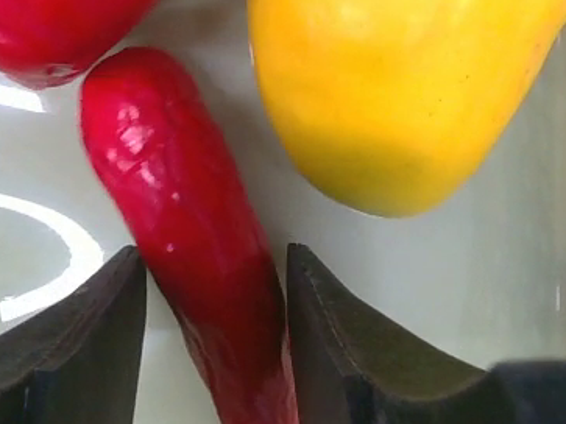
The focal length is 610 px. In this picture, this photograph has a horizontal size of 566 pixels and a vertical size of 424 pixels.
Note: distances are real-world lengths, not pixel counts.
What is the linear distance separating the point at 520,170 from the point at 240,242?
75 mm

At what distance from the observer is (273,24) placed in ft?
0.337

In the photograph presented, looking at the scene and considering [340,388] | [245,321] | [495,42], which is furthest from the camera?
[245,321]

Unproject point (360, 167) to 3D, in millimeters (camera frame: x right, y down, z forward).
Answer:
(14, -8, 109)

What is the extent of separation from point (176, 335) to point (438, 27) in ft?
0.351

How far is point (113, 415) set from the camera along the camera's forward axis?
0.104 meters

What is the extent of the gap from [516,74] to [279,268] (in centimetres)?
8.0

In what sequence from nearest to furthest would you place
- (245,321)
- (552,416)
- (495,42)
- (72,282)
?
1. (552,416)
2. (495,42)
3. (245,321)
4. (72,282)

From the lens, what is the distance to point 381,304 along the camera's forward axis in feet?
0.540

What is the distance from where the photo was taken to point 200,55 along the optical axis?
14.2cm

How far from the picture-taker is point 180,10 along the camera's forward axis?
0.139 m

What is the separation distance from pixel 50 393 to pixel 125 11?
0.189 feet

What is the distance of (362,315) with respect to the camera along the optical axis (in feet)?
0.325

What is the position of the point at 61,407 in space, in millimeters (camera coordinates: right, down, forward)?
(-27, 24, 74)

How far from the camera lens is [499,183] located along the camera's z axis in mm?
155

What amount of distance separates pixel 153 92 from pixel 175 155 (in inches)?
0.49

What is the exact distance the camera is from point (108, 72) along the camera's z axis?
0.112m

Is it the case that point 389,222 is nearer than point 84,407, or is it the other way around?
point 84,407

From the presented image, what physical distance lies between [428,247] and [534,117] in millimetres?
41

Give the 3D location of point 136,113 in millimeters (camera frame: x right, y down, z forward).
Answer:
(-27, -18, 111)

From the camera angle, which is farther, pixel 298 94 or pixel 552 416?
pixel 298 94

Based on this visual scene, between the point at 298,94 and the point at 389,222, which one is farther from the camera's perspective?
the point at 389,222

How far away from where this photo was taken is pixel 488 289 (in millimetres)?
165
